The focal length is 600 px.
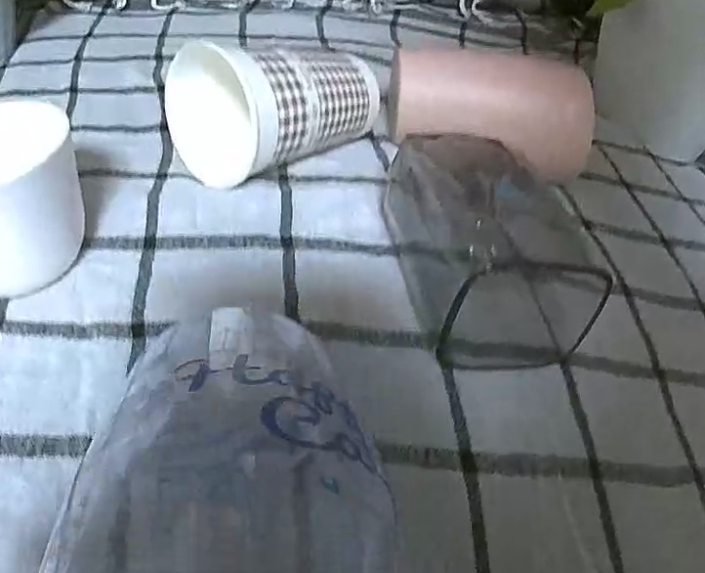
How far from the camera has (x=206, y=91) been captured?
10.86 inches

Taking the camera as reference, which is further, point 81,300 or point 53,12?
point 53,12

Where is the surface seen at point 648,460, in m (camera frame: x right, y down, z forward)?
(0.127, 0.062, 0.223)

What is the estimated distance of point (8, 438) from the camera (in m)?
0.18

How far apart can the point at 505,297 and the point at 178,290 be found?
0.14 metres

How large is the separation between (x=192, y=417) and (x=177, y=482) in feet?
0.04

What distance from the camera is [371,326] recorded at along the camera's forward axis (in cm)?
24.2

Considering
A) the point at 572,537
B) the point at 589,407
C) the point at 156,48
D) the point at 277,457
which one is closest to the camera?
the point at 277,457

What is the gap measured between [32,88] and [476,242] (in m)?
0.32

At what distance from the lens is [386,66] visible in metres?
0.43

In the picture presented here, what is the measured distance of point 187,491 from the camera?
8.6 centimetres

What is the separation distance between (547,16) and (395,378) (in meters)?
0.48

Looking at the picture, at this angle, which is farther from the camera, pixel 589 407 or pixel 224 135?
pixel 224 135

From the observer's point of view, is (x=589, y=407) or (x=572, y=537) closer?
(x=572, y=537)

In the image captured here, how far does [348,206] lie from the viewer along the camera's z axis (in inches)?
11.61

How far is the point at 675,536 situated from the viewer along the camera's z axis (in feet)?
0.66

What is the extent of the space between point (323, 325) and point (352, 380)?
0.03m

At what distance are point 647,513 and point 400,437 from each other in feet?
0.35

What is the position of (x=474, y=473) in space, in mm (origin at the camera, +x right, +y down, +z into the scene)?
(44, 63, 202)

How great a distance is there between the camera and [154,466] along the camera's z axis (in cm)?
8.9

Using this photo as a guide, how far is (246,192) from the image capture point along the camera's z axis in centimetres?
29.1

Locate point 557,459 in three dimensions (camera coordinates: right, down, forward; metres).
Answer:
(0.080, 0.060, 0.214)

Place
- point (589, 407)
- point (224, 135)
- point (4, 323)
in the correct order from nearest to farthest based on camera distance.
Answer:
point (4, 323) → point (589, 407) → point (224, 135)
